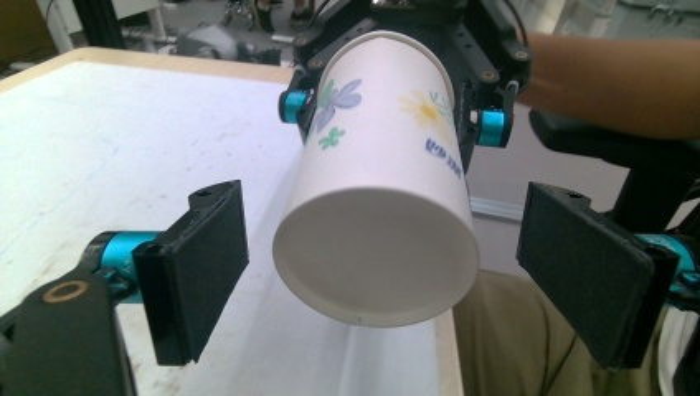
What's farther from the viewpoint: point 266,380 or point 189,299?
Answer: point 266,380
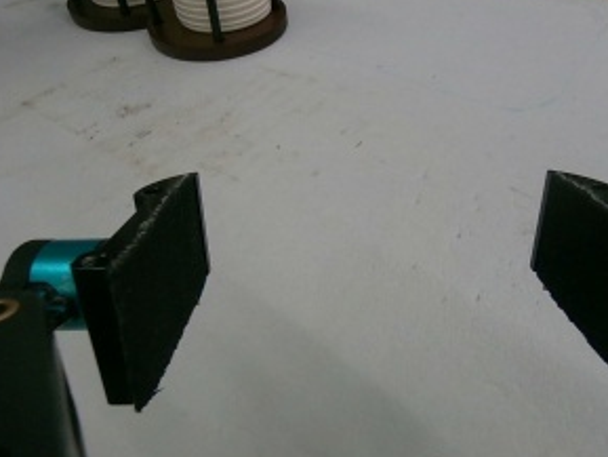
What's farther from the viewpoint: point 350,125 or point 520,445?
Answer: point 350,125
